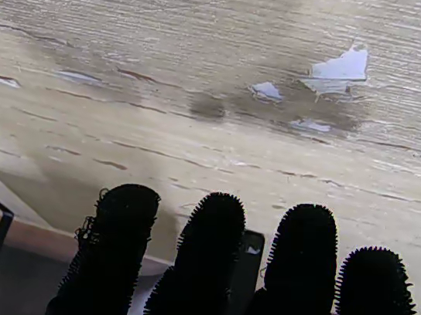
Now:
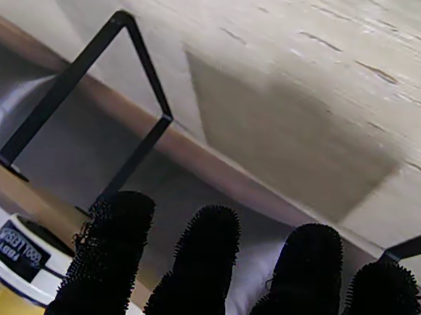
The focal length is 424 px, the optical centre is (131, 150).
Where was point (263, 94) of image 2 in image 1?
[59, 186]
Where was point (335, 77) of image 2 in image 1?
[91, 170]
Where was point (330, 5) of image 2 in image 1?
[50, 129]
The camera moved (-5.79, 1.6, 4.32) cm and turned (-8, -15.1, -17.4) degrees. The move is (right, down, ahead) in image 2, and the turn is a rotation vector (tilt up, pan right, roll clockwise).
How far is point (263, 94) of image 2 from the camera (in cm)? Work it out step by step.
Match in image 1: (59, 186)
Lens distortion: small
Without the rotation = (59, 186) rotated by (8, 15.1, 17.4) degrees = (172, 121)
Parallax in x = 172 − 263 = -91 px
Pixels from centre = 172 − 131 = 41 px
Depth = (focal length × move right − pixels from centre × move ahead) / parallax = (424 × (-5.79) − 41 × 4.32) / (-91) = (-2454.96 − 177.12) / (-91) = -2632.08 / (-91) = 28.9 cm
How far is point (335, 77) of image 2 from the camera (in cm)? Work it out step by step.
Match in image 1: (91, 170)
Lens distortion: small
Without the rotation = (91, 170) rotated by (8, 15.1, 17.4) degrees = (207, 115)
Parallax in x = 207 − 335 = -128 px
Pixels from centre = 207 − 131 = 76 px
Depth = (focal length × move right − pixels from centre × move ahead) / parallax = (424 × (-5.79) − 76 × 4.32) / (-128) = (-2454.96 − 328.32) / (-128) = -2783.28 / (-128) = 21.7 cm
